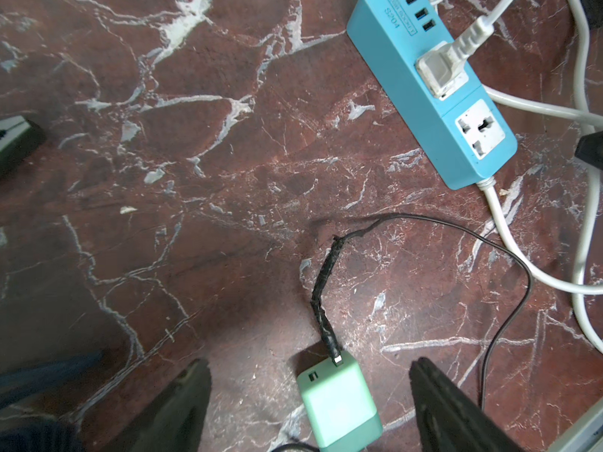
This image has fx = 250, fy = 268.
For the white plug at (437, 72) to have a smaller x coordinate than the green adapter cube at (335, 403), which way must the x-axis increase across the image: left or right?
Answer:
Left.
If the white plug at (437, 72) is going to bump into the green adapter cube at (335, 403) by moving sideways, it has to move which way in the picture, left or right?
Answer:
Left.
